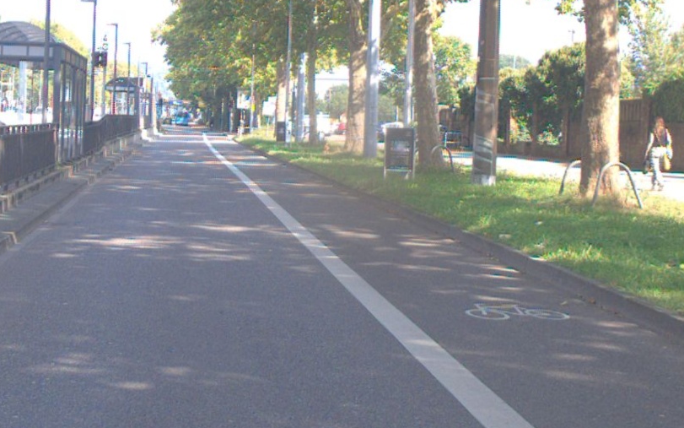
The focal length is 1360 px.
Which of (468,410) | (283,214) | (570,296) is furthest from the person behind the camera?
(283,214)

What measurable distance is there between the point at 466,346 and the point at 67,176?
21.0 m

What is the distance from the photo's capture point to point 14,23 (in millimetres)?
28440

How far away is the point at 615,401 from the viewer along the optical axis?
7669 mm

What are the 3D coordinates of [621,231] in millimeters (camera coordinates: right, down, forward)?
(3340, 189, 16862)

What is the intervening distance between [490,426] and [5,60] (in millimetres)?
24762

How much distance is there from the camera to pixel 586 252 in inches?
541

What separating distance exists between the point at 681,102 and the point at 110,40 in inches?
805

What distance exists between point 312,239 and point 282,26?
48.2 m

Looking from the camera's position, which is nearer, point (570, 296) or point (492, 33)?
point (570, 296)

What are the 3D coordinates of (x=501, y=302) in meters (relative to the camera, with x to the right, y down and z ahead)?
(1.31, 0.69, 11.56)

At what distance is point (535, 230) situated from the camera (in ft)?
55.1

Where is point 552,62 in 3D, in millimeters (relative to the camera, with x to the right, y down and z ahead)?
(8716, -5989, 57290)

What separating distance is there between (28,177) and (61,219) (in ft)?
9.18

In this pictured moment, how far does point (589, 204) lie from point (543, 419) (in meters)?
15.3

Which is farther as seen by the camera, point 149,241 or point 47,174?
point 47,174

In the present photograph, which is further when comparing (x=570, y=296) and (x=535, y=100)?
(x=535, y=100)

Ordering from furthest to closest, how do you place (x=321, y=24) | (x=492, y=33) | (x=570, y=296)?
(x=321, y=24)
(x=492, y=33)
(x=570, y=296)

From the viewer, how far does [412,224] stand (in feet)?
64.9

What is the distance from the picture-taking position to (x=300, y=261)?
1462 cm

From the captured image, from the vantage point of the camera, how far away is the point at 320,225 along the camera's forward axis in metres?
19.3

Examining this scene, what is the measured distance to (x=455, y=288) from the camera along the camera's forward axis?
12566mm

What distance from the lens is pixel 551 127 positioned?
60.4 metres
